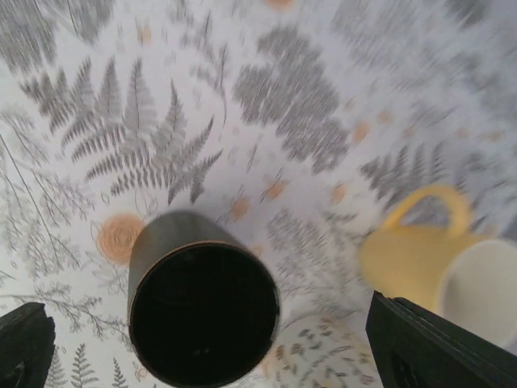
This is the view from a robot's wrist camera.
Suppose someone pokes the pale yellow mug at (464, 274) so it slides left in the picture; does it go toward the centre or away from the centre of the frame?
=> Toward the centre
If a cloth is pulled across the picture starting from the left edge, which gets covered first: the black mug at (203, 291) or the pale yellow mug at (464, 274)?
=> The black mug
